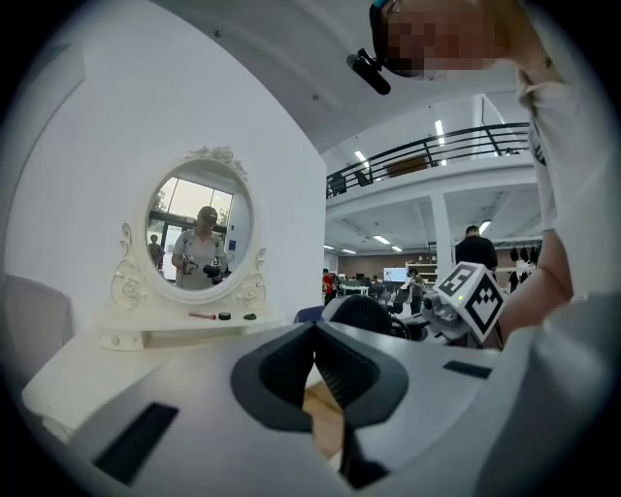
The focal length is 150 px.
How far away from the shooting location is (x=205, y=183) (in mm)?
534

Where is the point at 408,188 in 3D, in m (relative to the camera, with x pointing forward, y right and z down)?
(2.176, 1.694, -1.035)

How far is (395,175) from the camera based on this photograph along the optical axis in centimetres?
251.8

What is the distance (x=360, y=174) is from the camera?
315.0 cm

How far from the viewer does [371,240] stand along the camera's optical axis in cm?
492.2

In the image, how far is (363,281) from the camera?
216.65 inches

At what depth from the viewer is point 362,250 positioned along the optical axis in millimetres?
5963

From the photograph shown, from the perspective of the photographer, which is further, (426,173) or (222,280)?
(426,173)

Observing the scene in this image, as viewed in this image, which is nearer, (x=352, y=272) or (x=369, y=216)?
(x=369, y=216)

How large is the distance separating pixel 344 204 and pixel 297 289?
2.721 metres

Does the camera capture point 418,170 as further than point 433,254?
No

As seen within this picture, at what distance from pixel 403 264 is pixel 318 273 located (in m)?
5.404

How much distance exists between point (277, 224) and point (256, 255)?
210mm

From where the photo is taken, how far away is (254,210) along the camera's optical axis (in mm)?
680

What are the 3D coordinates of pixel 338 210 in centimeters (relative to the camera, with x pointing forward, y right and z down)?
(326.4, 62.7, -87.1)

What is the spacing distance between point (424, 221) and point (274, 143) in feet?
12.564

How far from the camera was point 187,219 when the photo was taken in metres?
0.492

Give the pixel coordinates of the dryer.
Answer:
(362, 314)

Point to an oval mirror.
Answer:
[199,233]
